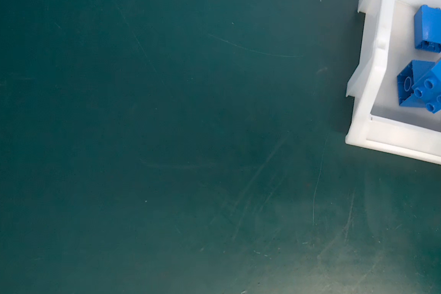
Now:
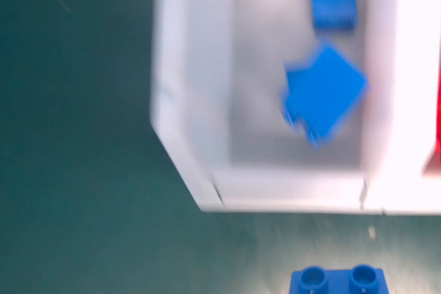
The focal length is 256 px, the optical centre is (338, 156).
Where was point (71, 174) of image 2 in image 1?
[233, 110]
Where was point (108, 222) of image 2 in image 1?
[255, 153]
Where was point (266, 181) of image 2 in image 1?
[401, 130]
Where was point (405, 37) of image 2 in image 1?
out of view
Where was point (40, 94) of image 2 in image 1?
[222, 48]
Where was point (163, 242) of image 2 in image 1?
[294, 176]
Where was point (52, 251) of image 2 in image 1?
[206, 167]
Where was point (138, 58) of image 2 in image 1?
[296, 39]
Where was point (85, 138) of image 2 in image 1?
[249, 86]
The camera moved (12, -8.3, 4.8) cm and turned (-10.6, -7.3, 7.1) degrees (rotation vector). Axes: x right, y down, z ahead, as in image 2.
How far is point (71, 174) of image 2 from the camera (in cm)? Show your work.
Match in image 1: (233, 110)
Lens distortion: small
Corrected for the turn = (233, 110) rotated by (10.6, 7.3, -7.1) degrees = (258, 74)
Parallax in x = 258 - 71 = 187 px
Pixels from centre = 258 - 338 = -80 px
Depth = (focal length * move right - pixels from centre * move ahead) / parallax = (256 * 12 - (-80) * 4.8) / 187 = (3072 - (-384)) / 187 = 3456 / 187 = 18.5 cm
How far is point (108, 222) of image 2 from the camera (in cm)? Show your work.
Match in image 1: (255, 153)
Lens distortion: small, but non-square pixels can throw off triangulation
Estimated depth ≈ 18.7 cm
